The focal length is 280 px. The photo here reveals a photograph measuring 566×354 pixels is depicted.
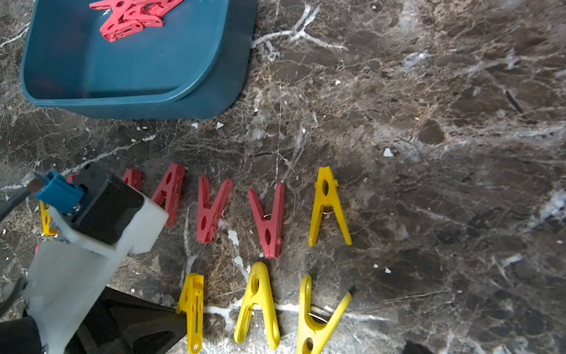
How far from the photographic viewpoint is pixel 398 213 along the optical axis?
204mm

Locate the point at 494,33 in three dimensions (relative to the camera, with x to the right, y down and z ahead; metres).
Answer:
(0.143, -0.090, 0.210)

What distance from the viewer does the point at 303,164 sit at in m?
0.233

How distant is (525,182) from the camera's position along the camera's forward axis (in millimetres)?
187

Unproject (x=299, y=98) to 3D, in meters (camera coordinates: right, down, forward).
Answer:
(0.013, -0.062, 0.246)

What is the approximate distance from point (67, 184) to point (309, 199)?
15.9cm

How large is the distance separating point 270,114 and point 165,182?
0.378 ft

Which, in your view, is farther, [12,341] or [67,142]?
[67,142]

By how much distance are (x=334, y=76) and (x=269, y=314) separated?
0.183m

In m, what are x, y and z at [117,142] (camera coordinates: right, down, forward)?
(-0.188, -0.036, 0.304)

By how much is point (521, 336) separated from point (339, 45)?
0.223 metres

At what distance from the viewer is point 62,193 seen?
126 millimetres

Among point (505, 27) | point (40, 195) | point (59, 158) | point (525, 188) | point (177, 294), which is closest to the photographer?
point (40, 195)

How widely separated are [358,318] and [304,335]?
0.040 meters

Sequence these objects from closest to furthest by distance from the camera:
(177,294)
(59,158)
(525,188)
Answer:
1. (525,188)
2. (177,294)
3. (59,158)

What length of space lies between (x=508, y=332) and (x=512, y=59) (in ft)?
0.534

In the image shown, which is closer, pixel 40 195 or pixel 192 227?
pixel 40 195

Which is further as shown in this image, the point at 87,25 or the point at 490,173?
the point at 87,25

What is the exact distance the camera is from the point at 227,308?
0.228 meters

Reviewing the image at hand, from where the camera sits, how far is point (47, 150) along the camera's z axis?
1.119 feet

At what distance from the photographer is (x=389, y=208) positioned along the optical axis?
0.678ft

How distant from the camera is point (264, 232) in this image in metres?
0.219

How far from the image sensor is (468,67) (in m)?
0.211
